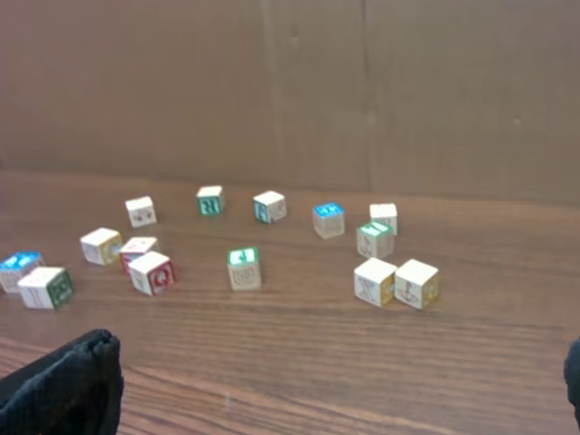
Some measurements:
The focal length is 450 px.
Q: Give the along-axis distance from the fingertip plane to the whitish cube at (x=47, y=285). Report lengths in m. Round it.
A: 0.27 metres
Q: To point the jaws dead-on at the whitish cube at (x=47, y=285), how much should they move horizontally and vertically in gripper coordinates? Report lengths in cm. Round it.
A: left: 29 centimetres, down: 18 centimetres
